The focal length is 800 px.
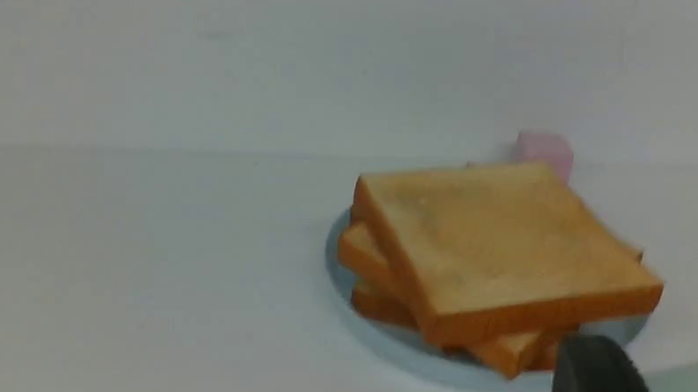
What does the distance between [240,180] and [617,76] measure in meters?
0.28

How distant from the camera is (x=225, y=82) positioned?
562 mm

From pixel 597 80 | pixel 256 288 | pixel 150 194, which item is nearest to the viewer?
pixel 256 288

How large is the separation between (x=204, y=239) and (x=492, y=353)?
19.5cm

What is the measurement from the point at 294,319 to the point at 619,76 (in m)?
0.32

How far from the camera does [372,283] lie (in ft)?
1.34

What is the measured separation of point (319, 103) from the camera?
57.5 cm

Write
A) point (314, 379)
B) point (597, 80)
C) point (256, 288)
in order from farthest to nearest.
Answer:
point (597, 80), point (256, 288), point (314, 379)

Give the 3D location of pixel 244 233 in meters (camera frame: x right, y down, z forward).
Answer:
(-0.063, 0.023, 0.485)

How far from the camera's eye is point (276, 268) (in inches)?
17.91

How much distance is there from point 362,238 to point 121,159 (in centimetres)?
22.3

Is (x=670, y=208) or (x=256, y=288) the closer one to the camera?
(x=256, y=288)

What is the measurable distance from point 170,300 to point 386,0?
251 mm

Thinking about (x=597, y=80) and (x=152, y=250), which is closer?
(x=152, y=250)

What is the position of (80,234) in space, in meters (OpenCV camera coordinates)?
(-0.156, 0.023, 0.470)

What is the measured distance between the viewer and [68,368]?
37.4 cm

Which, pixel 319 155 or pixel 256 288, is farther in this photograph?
pixel 319 155

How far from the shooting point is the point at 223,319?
0.41m

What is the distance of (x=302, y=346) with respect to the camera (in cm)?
40.0

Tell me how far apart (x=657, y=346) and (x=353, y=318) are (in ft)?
0.54

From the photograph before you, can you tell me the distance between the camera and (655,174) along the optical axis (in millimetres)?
598

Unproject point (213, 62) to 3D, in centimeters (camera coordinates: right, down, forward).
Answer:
(-9.3, -9.2, 55.3)

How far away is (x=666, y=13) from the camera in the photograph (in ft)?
1.83
